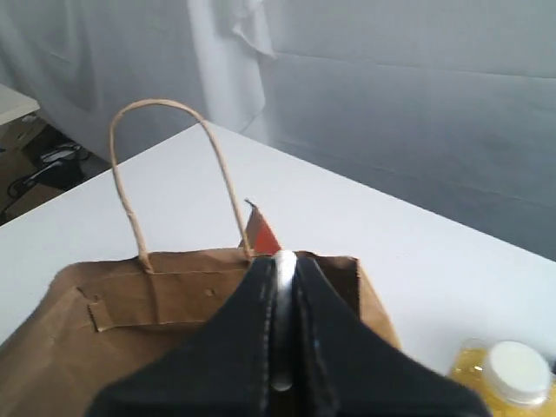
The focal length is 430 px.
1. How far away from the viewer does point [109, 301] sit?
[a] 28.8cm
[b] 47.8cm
a
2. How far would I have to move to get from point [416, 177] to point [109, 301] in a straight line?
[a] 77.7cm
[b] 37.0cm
a
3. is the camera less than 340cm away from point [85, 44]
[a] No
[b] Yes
b
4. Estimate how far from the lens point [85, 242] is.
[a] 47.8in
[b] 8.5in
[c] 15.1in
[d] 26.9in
d
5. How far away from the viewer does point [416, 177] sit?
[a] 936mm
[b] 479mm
a
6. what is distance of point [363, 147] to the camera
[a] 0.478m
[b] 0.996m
b
